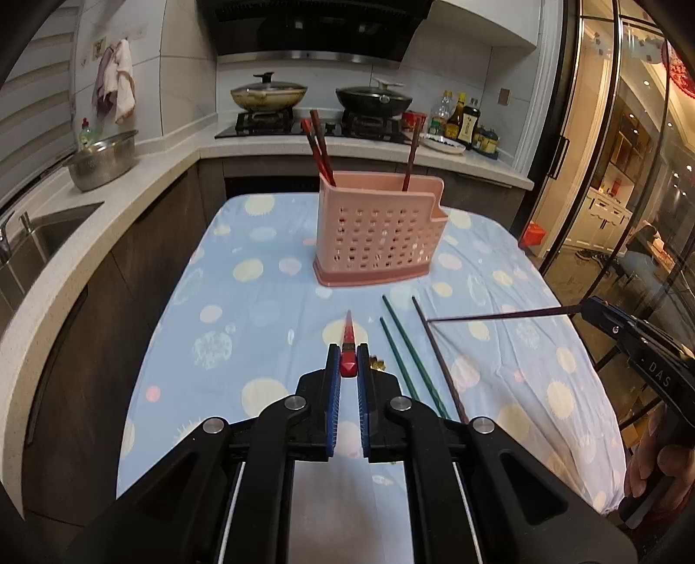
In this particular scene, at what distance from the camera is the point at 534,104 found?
29.87 inches

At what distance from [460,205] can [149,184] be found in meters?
1.05

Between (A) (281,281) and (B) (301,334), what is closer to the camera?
(B) (301,334)

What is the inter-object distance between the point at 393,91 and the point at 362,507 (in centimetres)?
123.3

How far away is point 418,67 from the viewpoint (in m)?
1.02

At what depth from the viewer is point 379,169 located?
856 millimetres

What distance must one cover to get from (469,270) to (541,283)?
0.634ft

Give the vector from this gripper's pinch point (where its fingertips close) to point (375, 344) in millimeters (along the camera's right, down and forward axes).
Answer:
(33, 41, 183)

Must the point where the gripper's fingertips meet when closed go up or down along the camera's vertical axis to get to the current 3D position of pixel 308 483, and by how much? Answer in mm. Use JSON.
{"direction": "down", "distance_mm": 146}

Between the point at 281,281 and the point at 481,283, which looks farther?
the point at 481,283

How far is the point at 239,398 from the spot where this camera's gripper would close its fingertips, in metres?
0.18

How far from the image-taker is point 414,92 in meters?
1.12

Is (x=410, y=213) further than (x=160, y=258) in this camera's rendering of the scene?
No

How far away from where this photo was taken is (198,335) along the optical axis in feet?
0.93

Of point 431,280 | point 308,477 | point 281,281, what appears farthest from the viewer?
point 431,280

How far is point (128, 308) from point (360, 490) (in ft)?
1.82

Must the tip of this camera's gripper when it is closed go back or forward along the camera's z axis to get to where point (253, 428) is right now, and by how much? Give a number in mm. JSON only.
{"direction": "back", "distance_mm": 70}

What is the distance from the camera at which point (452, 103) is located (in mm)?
1092

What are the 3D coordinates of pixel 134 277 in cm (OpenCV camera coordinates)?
(-47.2, -0.9, 45.2)

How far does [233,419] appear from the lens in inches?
8.65

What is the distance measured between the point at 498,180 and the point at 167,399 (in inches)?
45.91

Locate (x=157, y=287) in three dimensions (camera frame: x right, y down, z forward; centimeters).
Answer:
(-49.0, 1.5, 56.0)

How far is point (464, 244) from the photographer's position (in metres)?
0.52

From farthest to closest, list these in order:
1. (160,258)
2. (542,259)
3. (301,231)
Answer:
(542,259) > (160,258) > (301,231)

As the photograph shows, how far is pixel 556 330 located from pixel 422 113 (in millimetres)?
1213

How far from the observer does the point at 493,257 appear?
502mm

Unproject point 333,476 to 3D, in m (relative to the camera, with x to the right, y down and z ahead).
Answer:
(-0.013, 0.176, 0.195)
